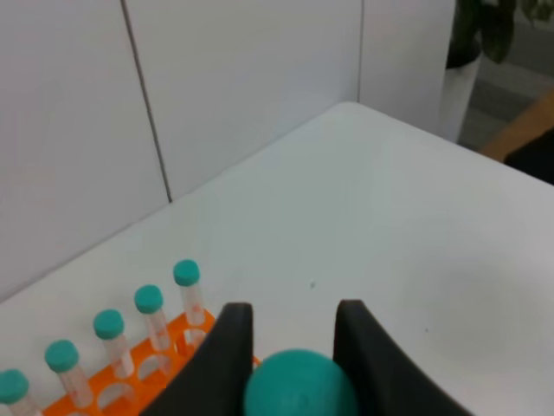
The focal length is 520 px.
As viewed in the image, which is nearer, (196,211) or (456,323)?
(456,323)

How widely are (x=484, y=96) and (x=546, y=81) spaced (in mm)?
269

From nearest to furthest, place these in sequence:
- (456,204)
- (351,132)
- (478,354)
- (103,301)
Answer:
(478,354) < (103,301) < (456,204) < (351,132)

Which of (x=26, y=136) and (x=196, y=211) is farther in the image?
(x=196, y=211)

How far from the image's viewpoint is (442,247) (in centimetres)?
60.0

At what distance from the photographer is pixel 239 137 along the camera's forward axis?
0.712 metres

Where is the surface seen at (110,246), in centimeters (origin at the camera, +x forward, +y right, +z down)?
(62.0, -19.5, 4.8)

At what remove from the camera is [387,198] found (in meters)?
0.671

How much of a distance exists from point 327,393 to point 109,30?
479mm

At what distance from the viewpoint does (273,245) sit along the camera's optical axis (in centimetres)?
60.9

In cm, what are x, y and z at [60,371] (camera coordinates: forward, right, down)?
(35.6, -14.5, 11.1)

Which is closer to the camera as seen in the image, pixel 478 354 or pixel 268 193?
pixel 478 354

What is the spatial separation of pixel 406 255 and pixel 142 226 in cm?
31.5

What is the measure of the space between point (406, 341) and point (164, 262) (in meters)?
0.276

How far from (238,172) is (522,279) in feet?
1.222

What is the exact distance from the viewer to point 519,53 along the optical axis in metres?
2.181

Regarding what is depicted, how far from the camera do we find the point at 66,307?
553mm

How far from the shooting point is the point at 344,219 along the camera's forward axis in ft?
2.106

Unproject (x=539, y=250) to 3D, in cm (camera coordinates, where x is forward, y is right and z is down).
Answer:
(59.5, 29.5, 5.1)

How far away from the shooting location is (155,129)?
0.603 meters

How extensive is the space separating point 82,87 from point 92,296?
21.7 cm

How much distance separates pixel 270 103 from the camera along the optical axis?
2.380ft

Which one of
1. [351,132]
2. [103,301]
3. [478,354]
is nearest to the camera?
[478,354]
